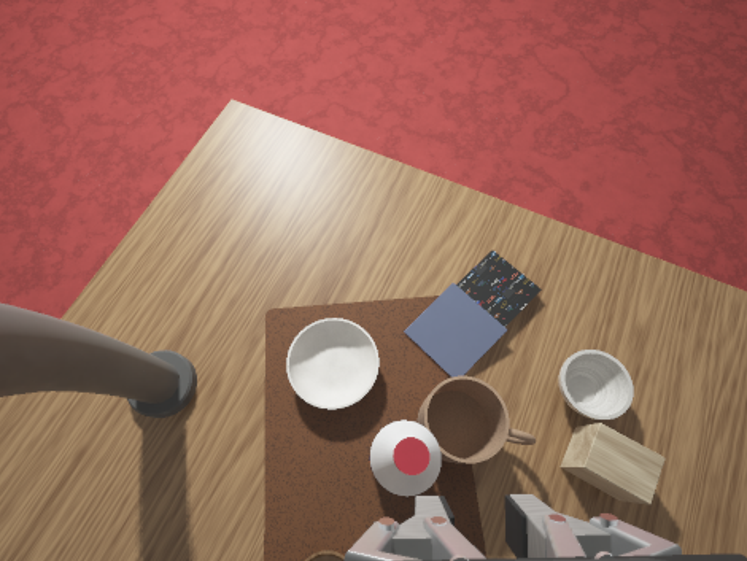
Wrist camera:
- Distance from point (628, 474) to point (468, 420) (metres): 0.182 metres
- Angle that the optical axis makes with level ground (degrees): 66°
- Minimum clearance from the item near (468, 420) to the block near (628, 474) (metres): 0.052 metres
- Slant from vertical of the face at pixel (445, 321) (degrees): 80°
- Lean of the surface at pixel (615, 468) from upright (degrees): 90°
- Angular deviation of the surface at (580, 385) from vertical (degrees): 89°
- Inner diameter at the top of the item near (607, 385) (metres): 0.079 metres
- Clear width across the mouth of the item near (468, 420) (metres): 0.089 metres
